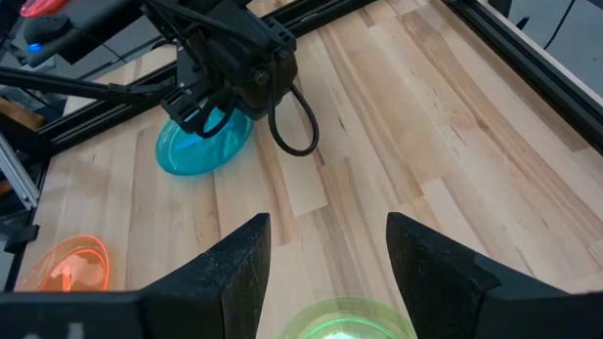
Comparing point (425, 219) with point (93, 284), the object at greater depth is point (93, 284).
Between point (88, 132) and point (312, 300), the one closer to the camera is point (312, 300).
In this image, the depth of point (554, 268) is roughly 10.0 in.
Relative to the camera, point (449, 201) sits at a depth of 12.2 in.
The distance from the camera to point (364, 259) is 12.2 in.
